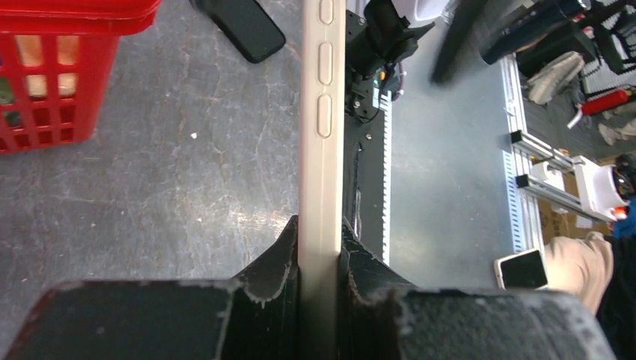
Input: What is the depth value of the spot at pixel (570, 160)? Round it.
Output: 34 inches
Input: What is the depth value of the spot at pixel (391, 82)? Round it.
Output: 23 inches
Input: What is the depth value of the spot at pixel (422, 260)? Round it.
Output: 20 inches
Input: What is the depth value of the spot at pixel (481, 276)? Round it.
Output: 23 inches
Input: What is the depth value of the spot at pixel (331, 308)? Round it.
Output: 3 inches
